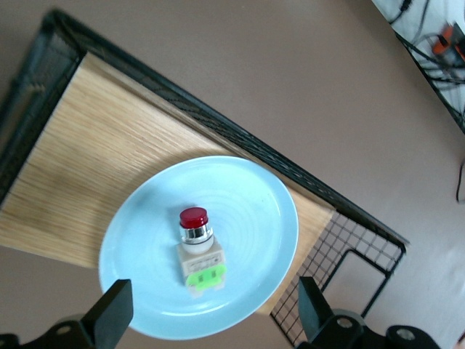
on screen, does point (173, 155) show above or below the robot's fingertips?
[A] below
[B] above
B
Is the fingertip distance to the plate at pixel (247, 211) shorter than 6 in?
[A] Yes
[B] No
A
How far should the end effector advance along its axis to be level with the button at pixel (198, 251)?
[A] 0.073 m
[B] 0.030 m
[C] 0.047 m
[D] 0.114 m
A
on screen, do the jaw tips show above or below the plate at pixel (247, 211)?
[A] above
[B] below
B
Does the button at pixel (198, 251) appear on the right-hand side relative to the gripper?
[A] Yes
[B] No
B
